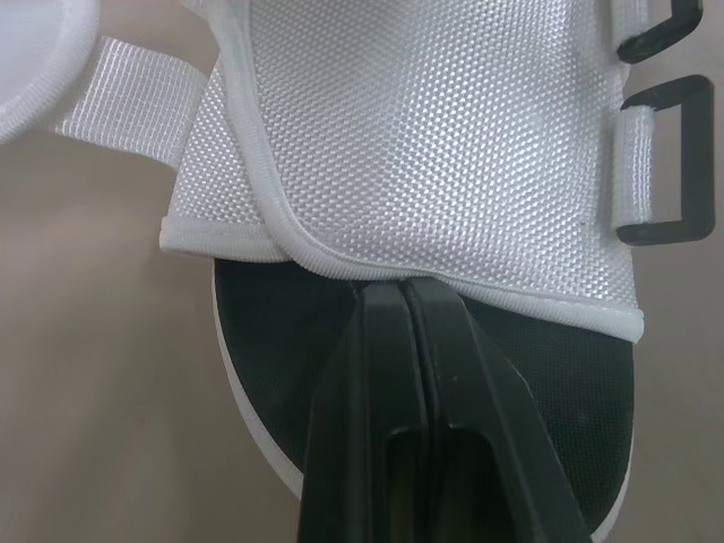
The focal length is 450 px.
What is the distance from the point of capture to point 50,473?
0.308 feet

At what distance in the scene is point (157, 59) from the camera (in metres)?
0.112

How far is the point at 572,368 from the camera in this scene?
0.316 ft

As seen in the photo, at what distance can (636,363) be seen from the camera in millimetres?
107

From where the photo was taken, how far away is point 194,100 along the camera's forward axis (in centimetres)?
11.1

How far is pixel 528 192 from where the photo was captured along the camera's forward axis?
0.101 metres

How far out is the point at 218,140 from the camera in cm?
10.0

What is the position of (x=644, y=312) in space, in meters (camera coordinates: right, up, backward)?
(0.072, -0.012, -0.113)

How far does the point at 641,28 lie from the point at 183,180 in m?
0.115

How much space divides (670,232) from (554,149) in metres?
0.032

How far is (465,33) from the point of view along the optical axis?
0.342 feet

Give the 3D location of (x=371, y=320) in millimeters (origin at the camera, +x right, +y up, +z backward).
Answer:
(1, -8, -69)

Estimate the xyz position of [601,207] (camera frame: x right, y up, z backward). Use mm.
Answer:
(57, 14, -106)

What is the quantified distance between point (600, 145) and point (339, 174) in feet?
0.218

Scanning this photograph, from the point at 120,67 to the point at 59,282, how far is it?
57 mm

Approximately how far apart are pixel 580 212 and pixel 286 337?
2.88 inches

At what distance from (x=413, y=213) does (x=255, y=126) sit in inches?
1.57

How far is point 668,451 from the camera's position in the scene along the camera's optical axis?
0.098 meters
